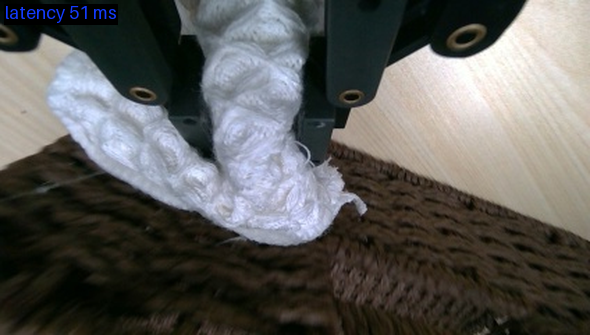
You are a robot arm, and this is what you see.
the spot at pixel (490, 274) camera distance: 11.9 cm
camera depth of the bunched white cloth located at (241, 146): 7.5 cm
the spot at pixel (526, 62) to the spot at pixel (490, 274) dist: 9.3 cm
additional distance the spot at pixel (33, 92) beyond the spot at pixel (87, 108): 7.3 cm
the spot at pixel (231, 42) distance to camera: 6.8 cm
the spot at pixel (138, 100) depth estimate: 7.0 cm
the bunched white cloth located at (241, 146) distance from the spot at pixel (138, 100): 2.6 cm
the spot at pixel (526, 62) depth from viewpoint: 13.3 cm
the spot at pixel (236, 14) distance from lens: 7.0 cm
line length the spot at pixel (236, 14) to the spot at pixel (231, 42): 0.8 cm
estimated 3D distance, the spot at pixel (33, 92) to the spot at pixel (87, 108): 11.0 cm
